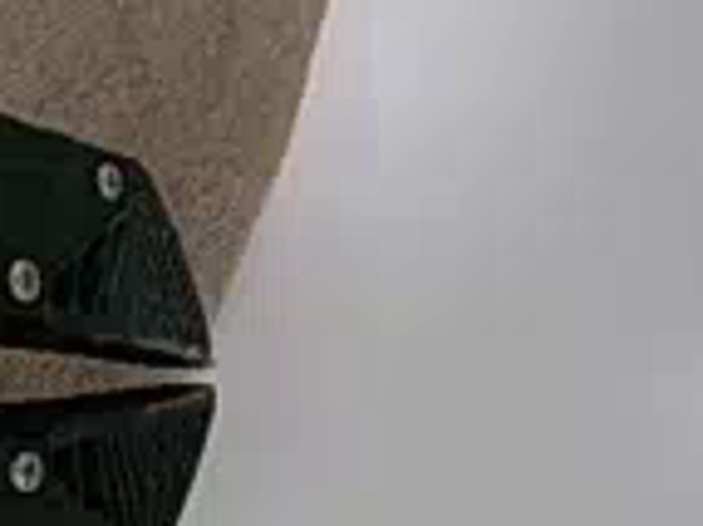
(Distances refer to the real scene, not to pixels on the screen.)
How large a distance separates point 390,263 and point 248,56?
0.072m

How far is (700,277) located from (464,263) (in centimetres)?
14.1

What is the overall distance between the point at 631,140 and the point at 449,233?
0.379 ft

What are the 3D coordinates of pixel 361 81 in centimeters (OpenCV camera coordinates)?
(0.5, -5.1, 31.5)

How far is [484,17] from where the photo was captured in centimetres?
35.7

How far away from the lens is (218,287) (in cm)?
25.9

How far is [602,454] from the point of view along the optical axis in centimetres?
35.8

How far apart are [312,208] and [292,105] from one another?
0.030m

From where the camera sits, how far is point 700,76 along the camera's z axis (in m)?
0.448

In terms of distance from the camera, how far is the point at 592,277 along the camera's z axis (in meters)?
0.371

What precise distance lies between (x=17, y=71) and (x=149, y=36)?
31 millimetres

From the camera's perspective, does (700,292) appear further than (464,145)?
Yes

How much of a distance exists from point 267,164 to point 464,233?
0.274ft

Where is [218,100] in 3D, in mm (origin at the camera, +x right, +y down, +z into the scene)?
(-29, -37, 263)

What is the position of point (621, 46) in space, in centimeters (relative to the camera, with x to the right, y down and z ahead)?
(10.5, -8.4, 41.2)

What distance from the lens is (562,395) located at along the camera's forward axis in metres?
0.348

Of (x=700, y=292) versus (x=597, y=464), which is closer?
(x=597, y=464)

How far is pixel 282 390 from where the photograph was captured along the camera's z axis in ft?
0.904

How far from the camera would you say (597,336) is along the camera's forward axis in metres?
0.367

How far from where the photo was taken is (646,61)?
42.1cm
